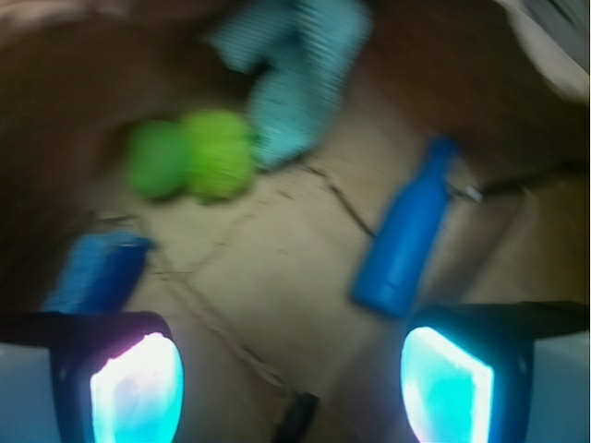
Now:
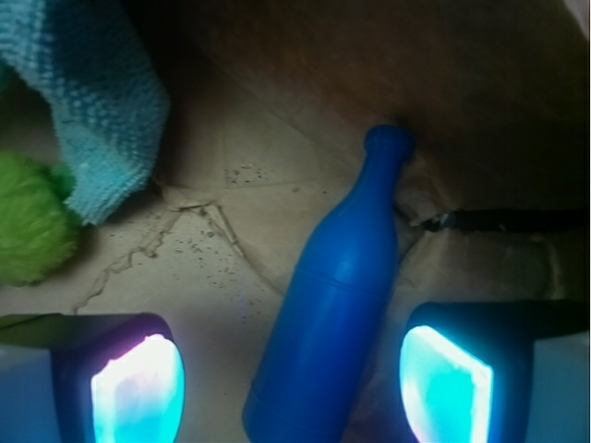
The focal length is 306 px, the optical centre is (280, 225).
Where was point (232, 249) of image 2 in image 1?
[338, 198]
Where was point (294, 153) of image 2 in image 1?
[378, 147]
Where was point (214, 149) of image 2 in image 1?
[332, 136]
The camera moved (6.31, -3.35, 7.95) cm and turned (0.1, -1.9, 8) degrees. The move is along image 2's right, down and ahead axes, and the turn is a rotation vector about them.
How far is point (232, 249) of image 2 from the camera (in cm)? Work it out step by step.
Match in image 1: (338, 198)
Lens distortion: small
Without the rotation = (338, 198) rotated by (-0.1, 1.9, -8) degrees = (344, 190)
Disparity in x = 344 - 232 = 112 px
Pixels from centre = 344 - 280 = 64 px
Depth = (focal length × move right - pixels from centre × move ahead) / disparity = (306 × 6.31 - 64 × 7.95) / 112 = (1930.86 - 508.8) / 112 = 1422.06 / 112 = 12.7 cm
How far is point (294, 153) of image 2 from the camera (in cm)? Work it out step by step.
Match in image 1: (378, 147)
Lens distortion: small
Without the rotation = (378, 147) rotated by (-0.1, 1.9, -8) degrees = (377, 133)
Disparity in x = 377 - 294 = 83 px
Pixels from centre = 377 - 280 = 97 px
Depth = (focal length × move right - pixels from centre × move ahead) / disparity = (306 × 6.31 - 97 × 7.95) / 83 = (1930.86 - 771.15) / 83 = 1159.71 / 83 = 14.0 cm
